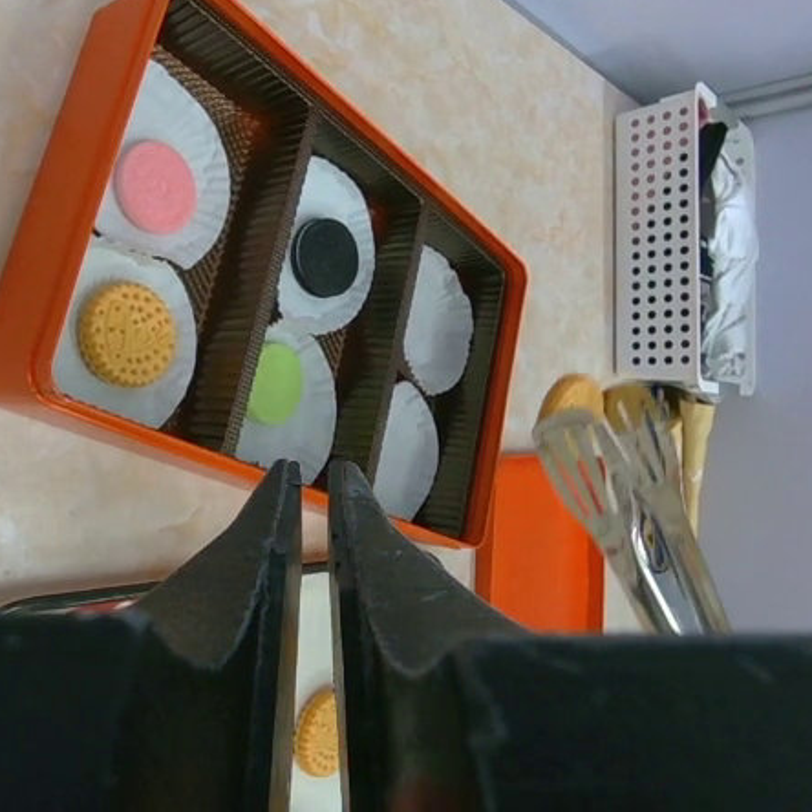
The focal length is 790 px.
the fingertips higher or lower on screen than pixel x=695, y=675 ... higher
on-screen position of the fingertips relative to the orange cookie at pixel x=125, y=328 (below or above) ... below
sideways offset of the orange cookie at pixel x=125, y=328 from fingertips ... 9 centimeters left
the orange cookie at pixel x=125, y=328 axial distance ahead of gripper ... 17 centimeters
